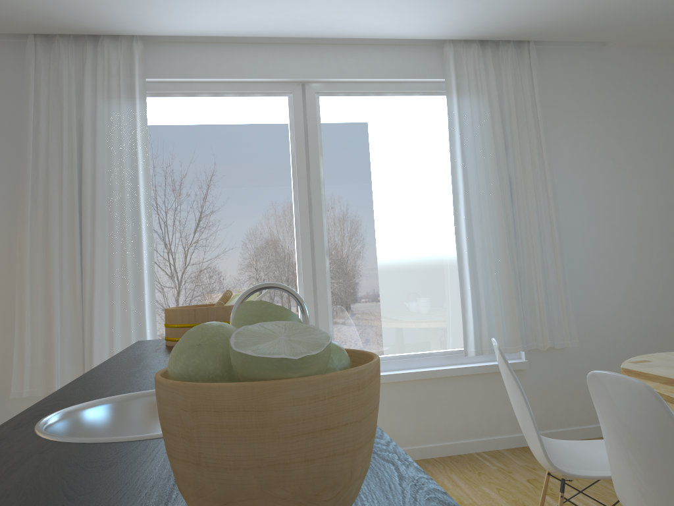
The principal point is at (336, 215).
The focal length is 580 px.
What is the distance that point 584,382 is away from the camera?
3.91 metres

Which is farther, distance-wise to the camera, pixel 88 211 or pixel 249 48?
pixel 249 48

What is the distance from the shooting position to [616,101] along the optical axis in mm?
4199

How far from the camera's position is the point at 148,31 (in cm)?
351

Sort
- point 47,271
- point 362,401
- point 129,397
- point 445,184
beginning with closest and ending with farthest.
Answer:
point 362,401, point 129,397, point 47,271, point 445,184

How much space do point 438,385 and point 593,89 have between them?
7.74ft

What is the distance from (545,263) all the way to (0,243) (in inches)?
133

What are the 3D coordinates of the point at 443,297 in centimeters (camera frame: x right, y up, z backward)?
(72, -54, -390)

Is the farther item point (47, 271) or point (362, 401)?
point (47, 271)

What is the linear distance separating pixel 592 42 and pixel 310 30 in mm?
2093

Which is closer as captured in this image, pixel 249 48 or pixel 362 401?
pixel 362 401

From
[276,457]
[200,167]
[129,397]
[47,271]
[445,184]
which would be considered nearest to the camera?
[276,457]

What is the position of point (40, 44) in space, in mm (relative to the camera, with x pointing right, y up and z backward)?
(-1774, 1026, -3485)

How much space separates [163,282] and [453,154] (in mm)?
2052

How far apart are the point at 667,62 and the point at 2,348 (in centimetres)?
484

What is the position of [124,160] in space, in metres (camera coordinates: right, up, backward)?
(-1.27, 0.33, -3.46)

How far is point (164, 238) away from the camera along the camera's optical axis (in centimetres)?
363

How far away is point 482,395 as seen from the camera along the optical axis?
378 centimetres

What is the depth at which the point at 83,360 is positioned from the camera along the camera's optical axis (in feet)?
10.8

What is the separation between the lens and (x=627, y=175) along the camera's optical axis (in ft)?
13.6

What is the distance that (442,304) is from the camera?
390 cm

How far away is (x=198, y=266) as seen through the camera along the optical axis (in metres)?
3.64

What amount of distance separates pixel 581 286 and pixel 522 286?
49cm
